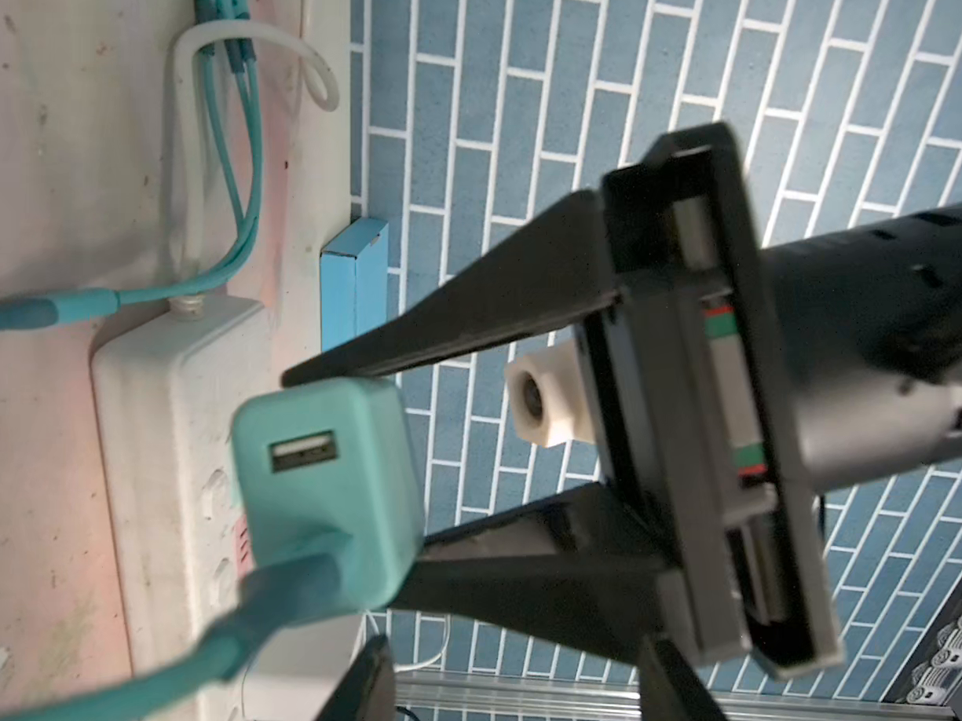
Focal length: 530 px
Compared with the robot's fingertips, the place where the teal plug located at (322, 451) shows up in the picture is higher.
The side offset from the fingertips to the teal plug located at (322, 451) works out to 3cm to the left.
